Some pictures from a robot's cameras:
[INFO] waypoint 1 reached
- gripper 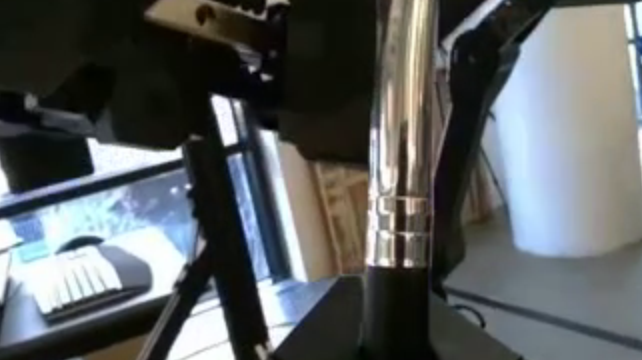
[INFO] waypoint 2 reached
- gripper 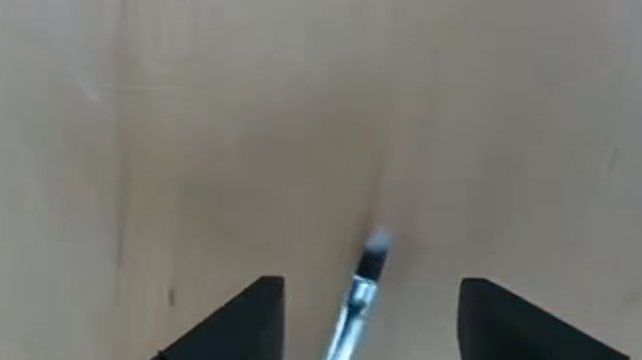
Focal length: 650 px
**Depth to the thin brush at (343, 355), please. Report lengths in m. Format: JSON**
{"answer_m": 0.12}

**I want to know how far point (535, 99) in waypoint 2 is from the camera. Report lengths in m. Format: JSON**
{"answer_m": 0.11}

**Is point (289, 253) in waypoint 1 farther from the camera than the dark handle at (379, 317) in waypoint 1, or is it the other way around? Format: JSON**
{"answer": "point (289, 253) in waypoint 1"}

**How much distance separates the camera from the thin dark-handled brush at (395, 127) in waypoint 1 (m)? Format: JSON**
{"answer_m": 0.08}

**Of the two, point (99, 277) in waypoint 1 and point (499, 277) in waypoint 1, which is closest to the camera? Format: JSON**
{"answer": "point (99, 277) in waypoint 1"}

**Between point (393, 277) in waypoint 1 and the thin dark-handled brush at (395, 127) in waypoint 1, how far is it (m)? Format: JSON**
{"answer_m": 0.02}

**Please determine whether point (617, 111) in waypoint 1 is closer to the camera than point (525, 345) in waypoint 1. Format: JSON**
{"answer": false}

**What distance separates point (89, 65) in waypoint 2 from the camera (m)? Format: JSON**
{"answer_m": 0.11}

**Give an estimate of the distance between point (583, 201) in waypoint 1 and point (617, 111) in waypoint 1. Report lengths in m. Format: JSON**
{"answer_m": 0.47}

